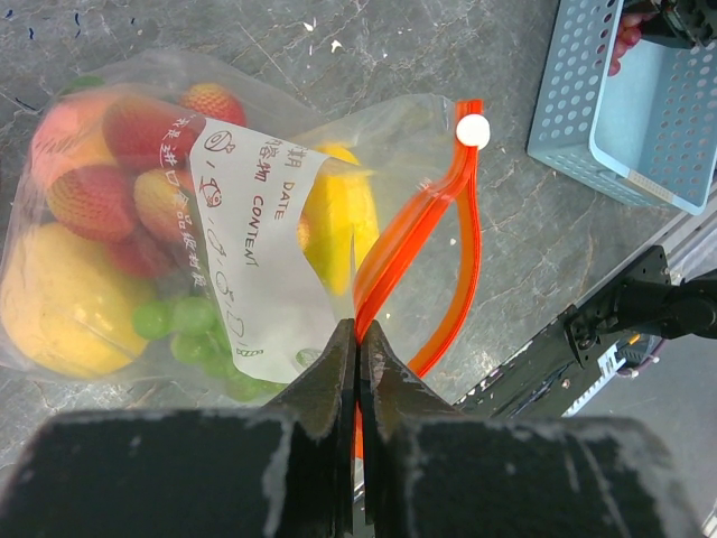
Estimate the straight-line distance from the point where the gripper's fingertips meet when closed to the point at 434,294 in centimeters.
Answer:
27.9

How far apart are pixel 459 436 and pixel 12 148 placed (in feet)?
1.091

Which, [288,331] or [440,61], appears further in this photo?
[440,61]

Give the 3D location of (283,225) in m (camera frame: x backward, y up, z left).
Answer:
(-0.200, 0.019, 0.037)

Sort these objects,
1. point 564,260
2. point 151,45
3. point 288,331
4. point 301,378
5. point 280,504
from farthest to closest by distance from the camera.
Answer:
1. point 564,260
2. point 151,45
3. point 288,331
4. point 301,378
5. point 280,504

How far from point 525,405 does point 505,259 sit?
0.169 metres

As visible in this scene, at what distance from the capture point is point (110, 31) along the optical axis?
0.281 m

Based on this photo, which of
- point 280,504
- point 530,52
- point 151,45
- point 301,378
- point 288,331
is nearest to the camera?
point 280,504

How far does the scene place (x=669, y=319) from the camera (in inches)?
18.43

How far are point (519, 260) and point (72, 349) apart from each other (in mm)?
402

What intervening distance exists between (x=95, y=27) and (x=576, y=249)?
1.629 feet

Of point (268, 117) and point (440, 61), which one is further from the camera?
point (440, 61)

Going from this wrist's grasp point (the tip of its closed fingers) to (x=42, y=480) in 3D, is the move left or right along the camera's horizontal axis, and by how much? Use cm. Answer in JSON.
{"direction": "left", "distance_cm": 2.0}

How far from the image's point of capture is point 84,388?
29.3cm

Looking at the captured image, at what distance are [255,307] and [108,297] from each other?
0.290 feet

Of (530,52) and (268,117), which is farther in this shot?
(530,52)

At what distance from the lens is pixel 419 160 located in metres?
0.387

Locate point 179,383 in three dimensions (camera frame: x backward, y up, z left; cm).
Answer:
(-31.8, -8.4, 13.6)

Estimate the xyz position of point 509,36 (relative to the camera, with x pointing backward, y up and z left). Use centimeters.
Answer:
(-43.3, 23.2, -14.4)

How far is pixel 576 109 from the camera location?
40.2 centimetres

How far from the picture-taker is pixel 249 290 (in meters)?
0.199

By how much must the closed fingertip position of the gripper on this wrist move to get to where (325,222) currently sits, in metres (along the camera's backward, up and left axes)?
(-0.112, 0.046, 0.021)

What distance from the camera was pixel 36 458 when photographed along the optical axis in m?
0.032

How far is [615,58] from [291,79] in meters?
0.381

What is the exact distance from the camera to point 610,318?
530mm

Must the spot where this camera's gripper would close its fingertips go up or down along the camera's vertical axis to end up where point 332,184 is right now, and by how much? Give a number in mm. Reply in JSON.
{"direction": "up", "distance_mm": 70}

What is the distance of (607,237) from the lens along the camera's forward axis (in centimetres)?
53.4
